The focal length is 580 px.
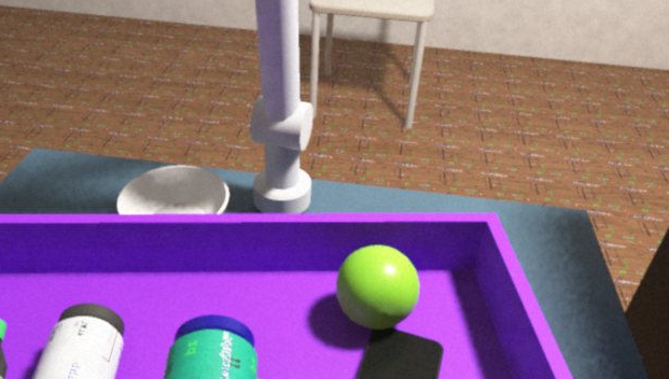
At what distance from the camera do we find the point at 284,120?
0.642m

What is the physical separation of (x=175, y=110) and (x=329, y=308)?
1.856 m

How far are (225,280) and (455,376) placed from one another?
252 mm

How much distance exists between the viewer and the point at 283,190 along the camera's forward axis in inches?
27.70

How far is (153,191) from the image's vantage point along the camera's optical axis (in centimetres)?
71.2

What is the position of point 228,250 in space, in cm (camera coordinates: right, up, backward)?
(-11.3, -6.5, -61.5)

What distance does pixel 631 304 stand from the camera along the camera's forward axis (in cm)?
85.9

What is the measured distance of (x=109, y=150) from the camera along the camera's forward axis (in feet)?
6.709

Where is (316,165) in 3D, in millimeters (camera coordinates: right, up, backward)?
(-65, 86, -2038)

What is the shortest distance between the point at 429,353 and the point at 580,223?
0.305 meters

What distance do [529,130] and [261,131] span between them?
73.16 inches

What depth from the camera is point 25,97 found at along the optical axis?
7.590ft

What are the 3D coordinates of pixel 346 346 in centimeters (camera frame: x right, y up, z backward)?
(1.1, -15.1, -56.6)

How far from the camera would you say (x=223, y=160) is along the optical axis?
2.029 m

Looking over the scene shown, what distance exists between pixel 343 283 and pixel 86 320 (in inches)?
9.05

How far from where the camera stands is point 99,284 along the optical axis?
608 millimetres

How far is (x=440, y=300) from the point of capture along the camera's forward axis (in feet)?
2.033
